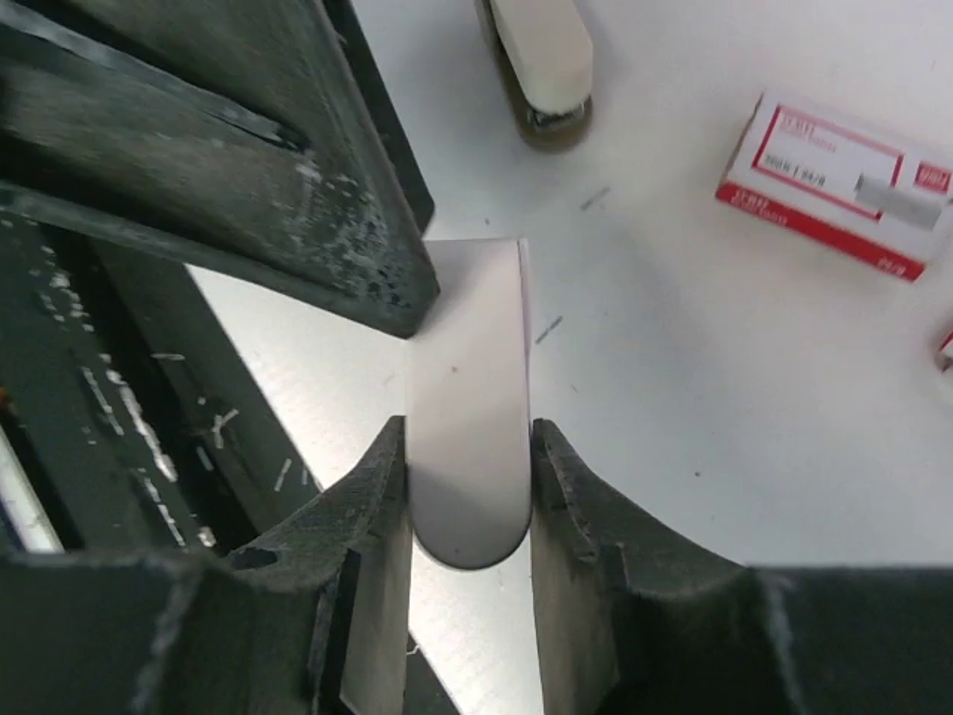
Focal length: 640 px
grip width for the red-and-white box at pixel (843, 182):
42 millimetres
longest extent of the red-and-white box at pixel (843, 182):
68 millimetres
